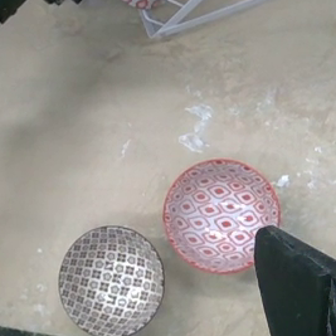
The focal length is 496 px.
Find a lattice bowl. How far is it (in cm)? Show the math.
Pixel: (110, 281)
Opposite edges: (58, 282), (164, 282)
Span in the image = 164 - 58 = 106 px
Physical span: about 11.3 cm
Distance from the camera = focal length * physical span / span in the image = 496 * 11.3 / 106 = 52.9 cm
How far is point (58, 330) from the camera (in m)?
0.579
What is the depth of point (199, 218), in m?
0.524
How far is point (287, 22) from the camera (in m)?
0.587
